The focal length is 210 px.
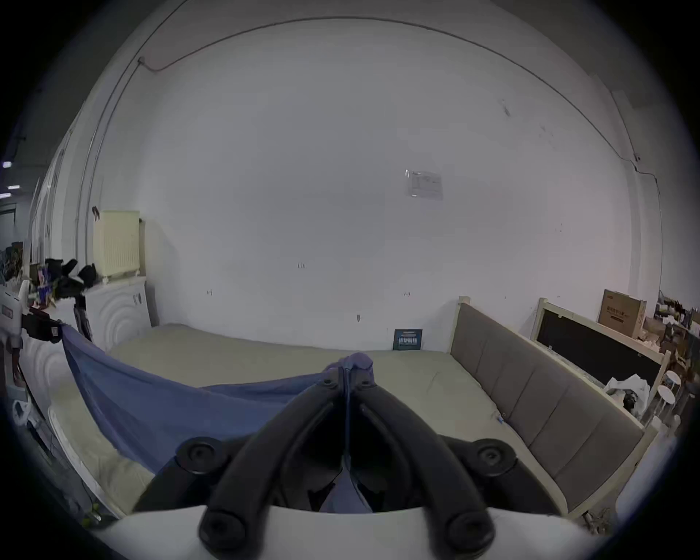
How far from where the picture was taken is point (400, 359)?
1.064 metres

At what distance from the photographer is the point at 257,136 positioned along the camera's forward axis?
1.000 metres

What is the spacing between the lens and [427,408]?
2.155 feet

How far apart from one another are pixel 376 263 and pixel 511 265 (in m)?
0.945

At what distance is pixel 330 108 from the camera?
967 mm

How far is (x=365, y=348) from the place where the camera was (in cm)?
120.0

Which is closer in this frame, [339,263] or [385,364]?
[385,364]

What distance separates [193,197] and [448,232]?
5.377 feet

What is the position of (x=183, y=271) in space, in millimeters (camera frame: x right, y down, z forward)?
(-1152, -60, 1131)

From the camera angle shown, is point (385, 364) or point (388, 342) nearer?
point (385, 364)

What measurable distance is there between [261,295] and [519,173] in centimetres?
191.5

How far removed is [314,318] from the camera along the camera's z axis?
1.171m

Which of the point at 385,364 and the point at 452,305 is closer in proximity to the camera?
the point at 385,364

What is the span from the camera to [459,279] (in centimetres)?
113.2

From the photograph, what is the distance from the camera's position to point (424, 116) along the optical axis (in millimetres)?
962

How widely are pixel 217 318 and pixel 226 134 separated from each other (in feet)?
4.042

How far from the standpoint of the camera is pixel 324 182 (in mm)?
1052

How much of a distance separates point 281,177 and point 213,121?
0.791 metres

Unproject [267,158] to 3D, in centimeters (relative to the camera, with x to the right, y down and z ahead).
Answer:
(-48.7, -71.8, 102.7)

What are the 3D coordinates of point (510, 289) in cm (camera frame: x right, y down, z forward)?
(110.2, 6.3, 114.7)

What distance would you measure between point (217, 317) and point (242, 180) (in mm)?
882
